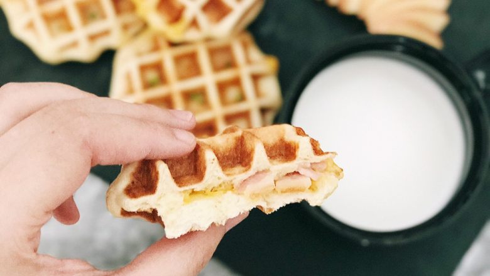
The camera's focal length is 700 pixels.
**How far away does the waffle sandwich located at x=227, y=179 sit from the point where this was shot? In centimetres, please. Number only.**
26.6

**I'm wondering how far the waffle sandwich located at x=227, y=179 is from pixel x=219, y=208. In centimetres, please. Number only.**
1.3

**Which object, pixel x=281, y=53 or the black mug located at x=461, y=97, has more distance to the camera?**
pixel x=281, y=53

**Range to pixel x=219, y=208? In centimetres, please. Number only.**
27.0

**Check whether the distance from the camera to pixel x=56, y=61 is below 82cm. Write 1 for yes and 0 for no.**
1

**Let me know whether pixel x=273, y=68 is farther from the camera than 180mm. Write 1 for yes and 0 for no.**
1

